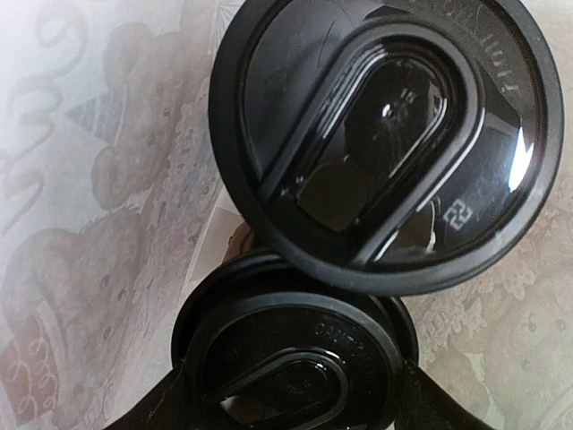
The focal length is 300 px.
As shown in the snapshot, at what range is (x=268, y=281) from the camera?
0.086 metres

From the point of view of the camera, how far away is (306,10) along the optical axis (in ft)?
0.221

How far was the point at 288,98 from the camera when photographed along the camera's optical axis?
0.077 m

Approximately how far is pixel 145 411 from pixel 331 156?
8.3 cm

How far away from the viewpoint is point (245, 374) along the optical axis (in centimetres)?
8.4

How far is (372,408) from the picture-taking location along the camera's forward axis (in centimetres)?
8.2

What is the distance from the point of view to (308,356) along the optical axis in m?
0.083

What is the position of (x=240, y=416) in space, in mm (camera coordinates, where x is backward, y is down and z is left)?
(-85, 65, 17)

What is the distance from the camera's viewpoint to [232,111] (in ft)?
0.242

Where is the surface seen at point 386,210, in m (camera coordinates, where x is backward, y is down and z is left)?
(-0.071, -0.003, -0.023)

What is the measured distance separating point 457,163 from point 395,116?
2.0 centimetres

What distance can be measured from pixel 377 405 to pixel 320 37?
0.110 m

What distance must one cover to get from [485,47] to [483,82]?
0.011m

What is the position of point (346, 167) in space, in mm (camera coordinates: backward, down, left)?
(-77, -14, -14)

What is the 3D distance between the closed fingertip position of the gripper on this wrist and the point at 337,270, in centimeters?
4.6

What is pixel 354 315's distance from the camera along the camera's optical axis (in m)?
0.080

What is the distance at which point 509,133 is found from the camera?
6.3cm

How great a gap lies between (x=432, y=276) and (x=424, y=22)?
6.5cm

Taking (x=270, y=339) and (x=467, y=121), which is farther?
(x=270, y=339)

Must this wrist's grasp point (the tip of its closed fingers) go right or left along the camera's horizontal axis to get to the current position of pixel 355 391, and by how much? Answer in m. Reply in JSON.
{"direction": "right", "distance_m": 0.019}

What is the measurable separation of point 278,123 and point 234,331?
0.061 metres

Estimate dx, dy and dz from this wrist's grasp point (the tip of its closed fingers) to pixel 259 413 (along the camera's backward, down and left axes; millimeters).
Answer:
(7, 10, 12)
